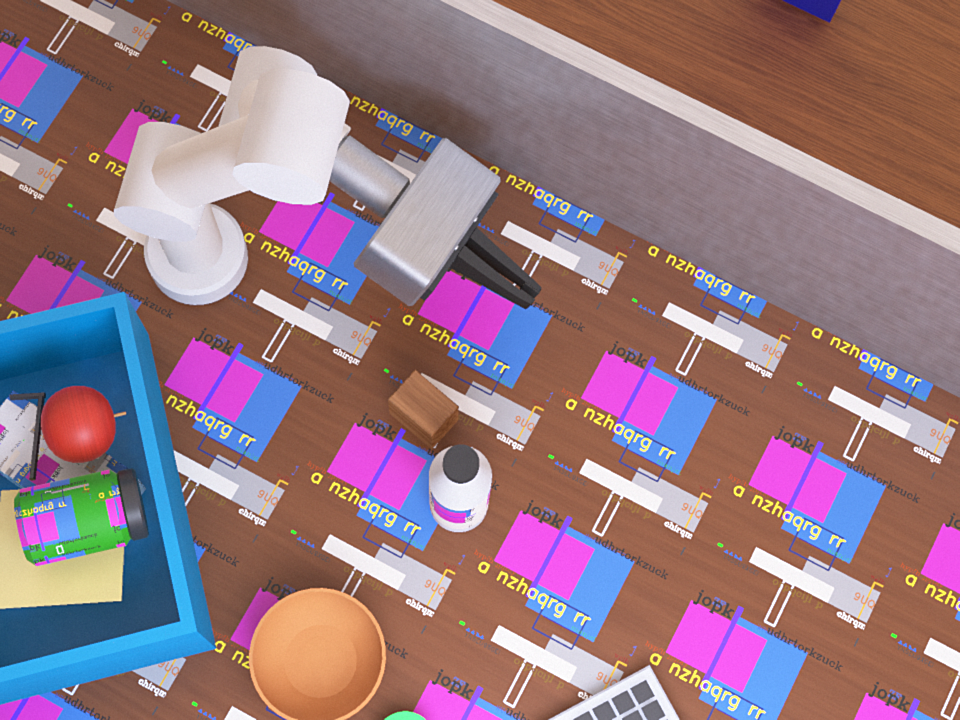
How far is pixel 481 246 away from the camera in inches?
55.71

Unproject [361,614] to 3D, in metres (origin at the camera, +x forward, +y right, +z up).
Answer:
(1.405, -0.103, -0.222)

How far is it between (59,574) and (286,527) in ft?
0.685

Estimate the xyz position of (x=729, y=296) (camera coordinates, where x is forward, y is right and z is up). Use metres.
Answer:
(1.527, 0.236, 0.060)

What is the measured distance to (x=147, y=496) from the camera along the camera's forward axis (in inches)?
57.28

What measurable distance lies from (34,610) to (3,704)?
8.4 cm

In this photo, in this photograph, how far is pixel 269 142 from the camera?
45.80 inches

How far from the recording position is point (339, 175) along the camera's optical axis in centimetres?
139.3

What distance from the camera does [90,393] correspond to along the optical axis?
134.9cm

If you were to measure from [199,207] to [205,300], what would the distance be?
182 millimetres

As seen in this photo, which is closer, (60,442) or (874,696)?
(60,442)

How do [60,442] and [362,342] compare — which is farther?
[362,342]

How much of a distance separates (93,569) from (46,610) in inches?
4.23

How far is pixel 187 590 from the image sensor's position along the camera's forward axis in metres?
1.315

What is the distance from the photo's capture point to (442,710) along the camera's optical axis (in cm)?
141.0

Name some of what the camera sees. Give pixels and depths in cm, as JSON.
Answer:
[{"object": "bowl", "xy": [317, 656], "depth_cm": 141.6}, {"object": "jar", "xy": [80, 516], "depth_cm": 130.3}]

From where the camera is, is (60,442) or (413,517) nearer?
(60,442)

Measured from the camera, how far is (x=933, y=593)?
1.450m
